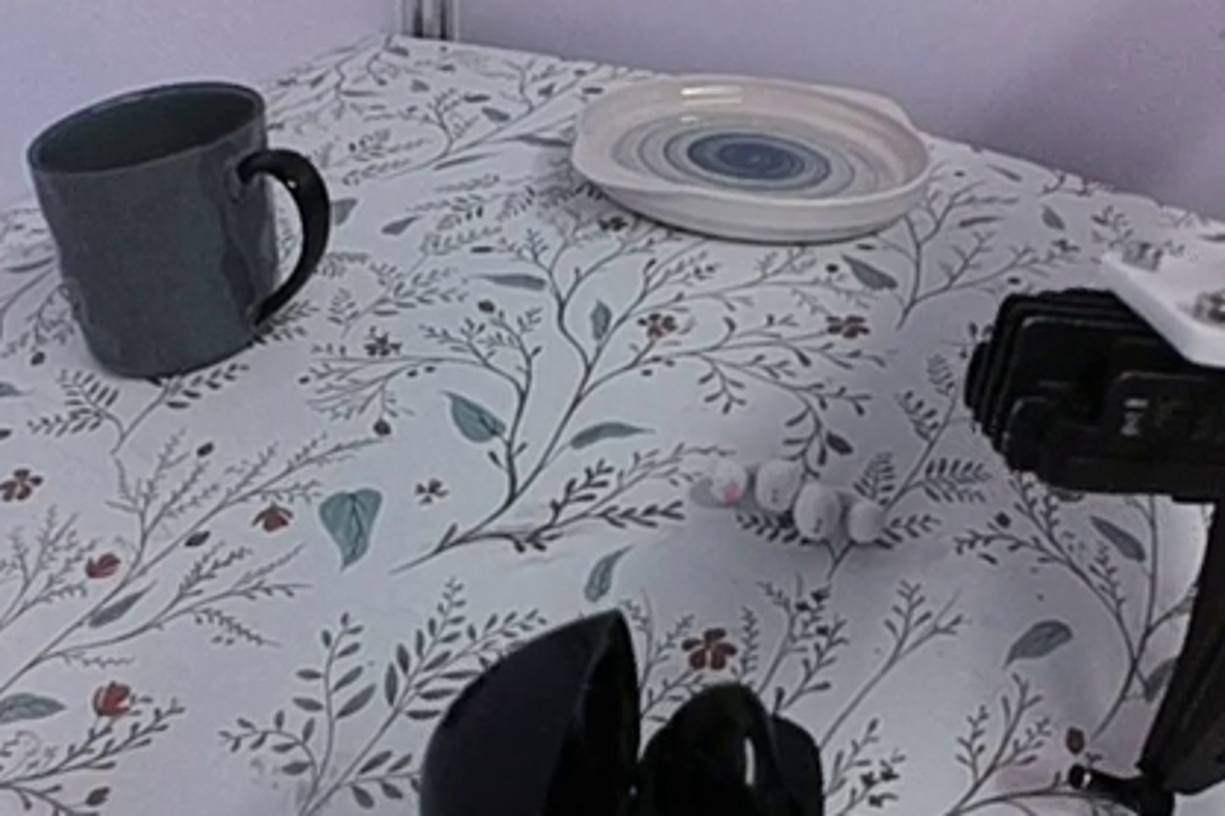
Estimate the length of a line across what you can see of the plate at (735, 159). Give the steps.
Real span ≈ 17.8 cm
Edge pixels: (578, 137), (928, 181)
Span in the image = √((928 - 578)² + (181 - 137)²) = 353 px
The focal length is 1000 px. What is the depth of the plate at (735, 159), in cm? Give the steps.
Distance from the camera = focal length × real span / span in the image = 1000 × 17.8 / 353 = 50.4 cm
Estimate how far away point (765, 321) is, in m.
0.394
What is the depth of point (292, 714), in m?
0.232
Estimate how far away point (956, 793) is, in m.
0.231
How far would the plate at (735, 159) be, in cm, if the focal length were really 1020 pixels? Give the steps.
Distance from the camera = focal length × real span / span in the image = 1020 × 17.8 / 353 = 51.4 cm
